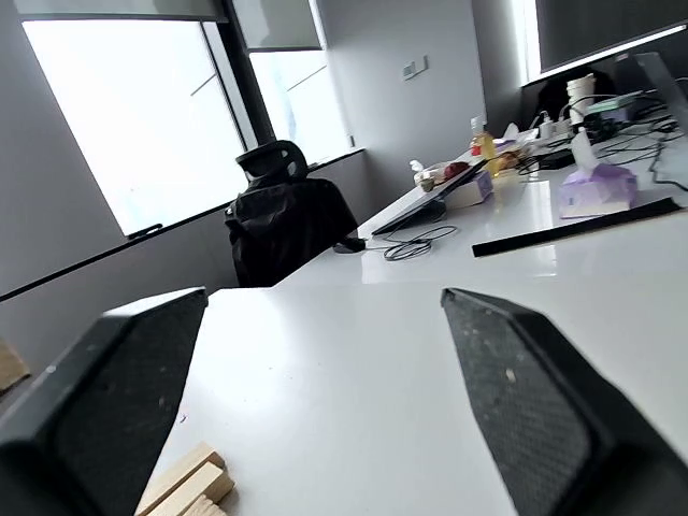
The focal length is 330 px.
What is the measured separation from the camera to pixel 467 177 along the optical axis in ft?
2.83

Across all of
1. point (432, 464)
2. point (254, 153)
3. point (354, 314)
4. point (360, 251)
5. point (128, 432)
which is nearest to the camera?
point (128, 432)

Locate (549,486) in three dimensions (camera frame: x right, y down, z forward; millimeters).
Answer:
(38, 36, 57)

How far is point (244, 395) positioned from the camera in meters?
0.44

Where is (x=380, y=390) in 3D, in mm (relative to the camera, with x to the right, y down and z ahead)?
(50, 123, 353)

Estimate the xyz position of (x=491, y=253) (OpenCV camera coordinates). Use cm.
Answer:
(27.2, -4.2, 56.1)

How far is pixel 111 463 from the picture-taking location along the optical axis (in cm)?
6.0

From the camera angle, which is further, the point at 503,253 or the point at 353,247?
the point at 353,247

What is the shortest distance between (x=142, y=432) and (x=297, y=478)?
0.27m

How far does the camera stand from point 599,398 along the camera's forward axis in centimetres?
5.2

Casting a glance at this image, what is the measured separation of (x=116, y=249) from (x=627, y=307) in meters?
1.52

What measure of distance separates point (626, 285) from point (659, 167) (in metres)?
0.47

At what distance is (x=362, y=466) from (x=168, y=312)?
259 millimetres

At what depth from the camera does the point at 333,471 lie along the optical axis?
28.5cm

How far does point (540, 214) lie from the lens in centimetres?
63.9

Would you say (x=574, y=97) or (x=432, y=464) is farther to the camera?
(x=574, y=97)

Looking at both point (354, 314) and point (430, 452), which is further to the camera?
point (354, 314)

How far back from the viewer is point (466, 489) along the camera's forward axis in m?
0.23

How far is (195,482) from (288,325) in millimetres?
303

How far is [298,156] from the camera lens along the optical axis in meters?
1.02

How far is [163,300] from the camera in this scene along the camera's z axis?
8.2cm

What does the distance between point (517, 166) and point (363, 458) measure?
3.501 ft

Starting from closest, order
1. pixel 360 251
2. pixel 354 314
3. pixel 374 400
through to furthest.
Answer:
pixel 374 400
pixel 354 314
pixel 360 251
